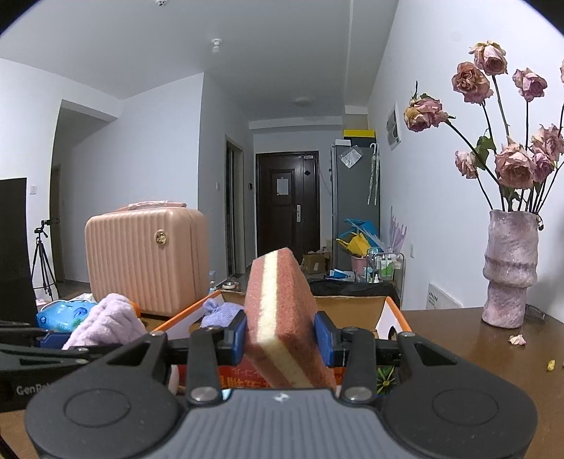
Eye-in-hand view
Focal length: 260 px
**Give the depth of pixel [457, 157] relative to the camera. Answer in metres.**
About 0.457 metres.

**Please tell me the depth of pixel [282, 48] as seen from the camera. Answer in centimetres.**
The depth is 208.2 centimetres.

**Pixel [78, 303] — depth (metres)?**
The camera is 0.400 metres from pixel [78, 303].

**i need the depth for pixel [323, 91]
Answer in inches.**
That's 122.6 inches.

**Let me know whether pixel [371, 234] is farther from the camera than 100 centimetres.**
yes

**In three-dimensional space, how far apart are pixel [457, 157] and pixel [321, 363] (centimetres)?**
Somewhere around 56.2 centimetres.

